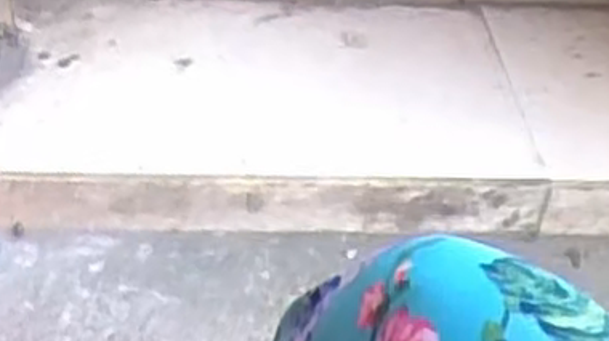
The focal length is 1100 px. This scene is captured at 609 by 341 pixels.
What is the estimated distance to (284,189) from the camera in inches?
38.55

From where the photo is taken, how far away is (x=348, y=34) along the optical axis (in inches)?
46.91

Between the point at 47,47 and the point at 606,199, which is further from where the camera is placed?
the point at 47,47

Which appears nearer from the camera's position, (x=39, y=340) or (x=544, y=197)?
(x=39, y=340)

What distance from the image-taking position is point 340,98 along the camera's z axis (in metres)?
1.190

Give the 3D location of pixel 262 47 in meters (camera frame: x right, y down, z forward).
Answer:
(-0.046, -0.132, 1.179)

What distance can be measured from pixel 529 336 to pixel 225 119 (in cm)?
87.8

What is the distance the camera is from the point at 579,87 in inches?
44.44

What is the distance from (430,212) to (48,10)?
0.500 meters

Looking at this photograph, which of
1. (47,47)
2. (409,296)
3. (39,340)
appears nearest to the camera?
(409,296)

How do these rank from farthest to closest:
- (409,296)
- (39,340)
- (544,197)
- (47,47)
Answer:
(47,47) → (544,197) → (39,340) → (409,296)

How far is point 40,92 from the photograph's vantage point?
105.1 cm

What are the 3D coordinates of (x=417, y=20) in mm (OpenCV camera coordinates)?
(124, -165, 1216)

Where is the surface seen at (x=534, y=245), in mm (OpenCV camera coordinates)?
(211, 69, 1018)

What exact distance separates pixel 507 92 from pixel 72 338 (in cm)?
51.2

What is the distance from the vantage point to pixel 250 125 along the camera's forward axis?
3.885 ft

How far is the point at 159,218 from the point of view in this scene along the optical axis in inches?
39.20

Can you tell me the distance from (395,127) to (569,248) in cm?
26.5

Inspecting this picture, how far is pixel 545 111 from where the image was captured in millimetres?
1091

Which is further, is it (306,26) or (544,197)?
(306,26)

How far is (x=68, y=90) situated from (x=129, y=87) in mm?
64

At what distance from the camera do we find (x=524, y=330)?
321mm

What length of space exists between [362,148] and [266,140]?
0.360ft
